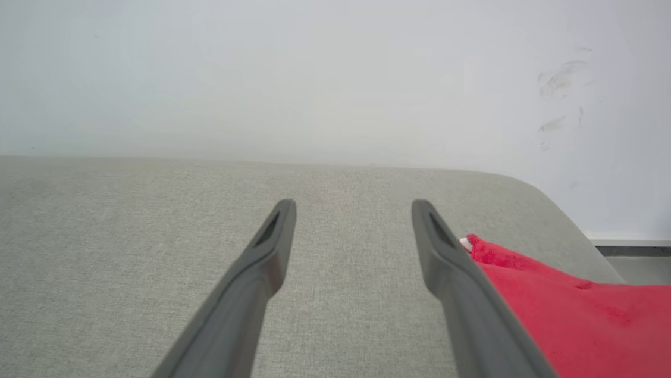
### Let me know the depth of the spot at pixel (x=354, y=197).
Estimated at 0.370 meters.

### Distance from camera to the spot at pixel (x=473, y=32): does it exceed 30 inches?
No.

